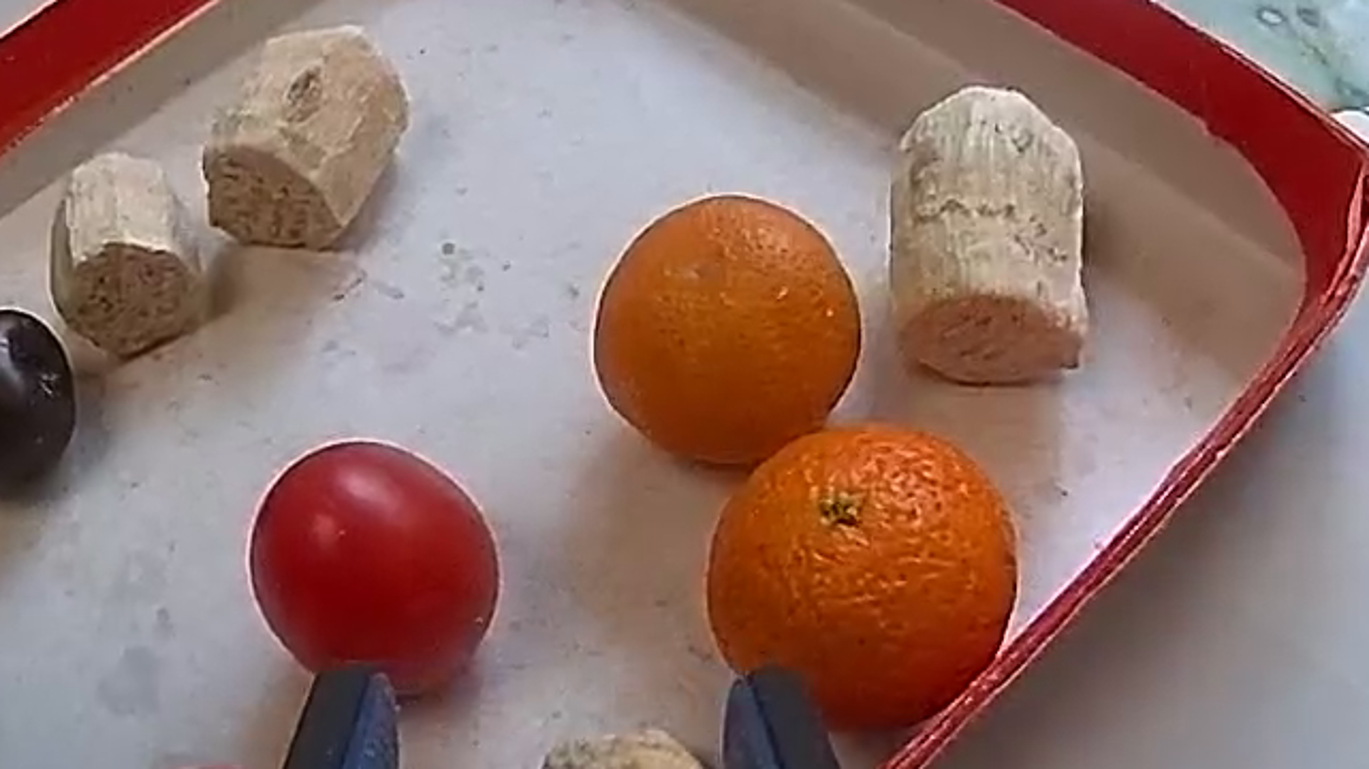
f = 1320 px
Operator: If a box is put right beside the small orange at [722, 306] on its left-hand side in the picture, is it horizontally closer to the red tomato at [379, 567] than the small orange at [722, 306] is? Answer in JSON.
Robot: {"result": "yes"}
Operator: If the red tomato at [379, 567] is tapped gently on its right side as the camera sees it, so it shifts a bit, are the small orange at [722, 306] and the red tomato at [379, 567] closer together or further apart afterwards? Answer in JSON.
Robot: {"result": "further apart"}
